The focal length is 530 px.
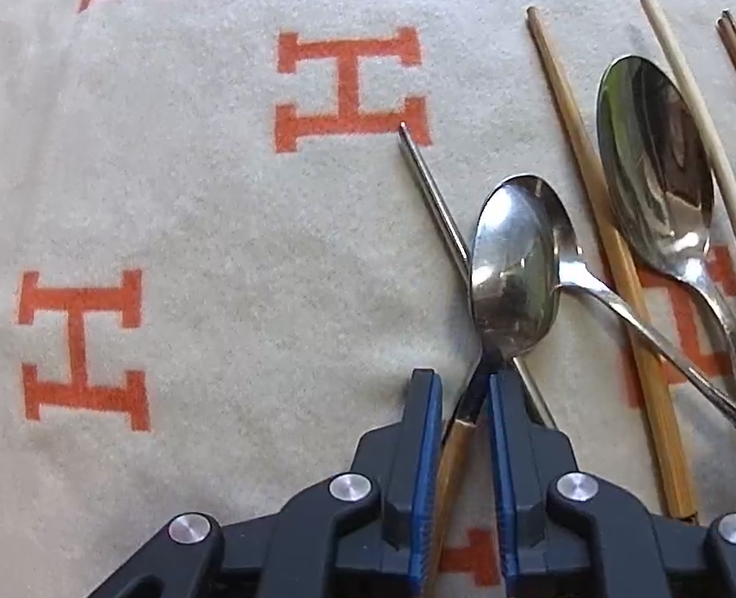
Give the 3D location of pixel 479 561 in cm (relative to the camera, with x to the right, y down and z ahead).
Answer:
(2.6, 6.8, 12.2)

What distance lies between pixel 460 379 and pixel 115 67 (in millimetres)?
152

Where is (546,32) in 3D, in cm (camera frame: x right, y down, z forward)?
(5.6, -8.7, 15.0)

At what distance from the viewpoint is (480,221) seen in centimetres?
13.0

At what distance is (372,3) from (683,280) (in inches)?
5.23

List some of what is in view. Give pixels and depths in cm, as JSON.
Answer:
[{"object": "orange-and-cream blanket", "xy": [206, 182], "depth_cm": 14.6}, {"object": "wooden-handled spoon", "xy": [514, 264], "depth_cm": 12.8}, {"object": "large steel spoon", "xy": [656, 165], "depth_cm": 12.2}]

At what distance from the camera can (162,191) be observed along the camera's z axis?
14.7cm

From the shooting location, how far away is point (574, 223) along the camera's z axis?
138 mm

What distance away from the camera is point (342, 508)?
78mm

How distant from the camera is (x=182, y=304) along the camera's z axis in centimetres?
14.0

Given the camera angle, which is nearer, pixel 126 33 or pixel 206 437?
pixel 206 437

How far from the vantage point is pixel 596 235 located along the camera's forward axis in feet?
0.449

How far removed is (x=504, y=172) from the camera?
0.142m

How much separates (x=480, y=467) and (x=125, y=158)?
136 millimetres

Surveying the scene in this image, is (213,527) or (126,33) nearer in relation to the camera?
(213,527)

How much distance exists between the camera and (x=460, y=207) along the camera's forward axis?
0.461ft

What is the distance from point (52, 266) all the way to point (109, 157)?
0.126 ft

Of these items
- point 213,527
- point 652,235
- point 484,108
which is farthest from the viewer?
point 484,108
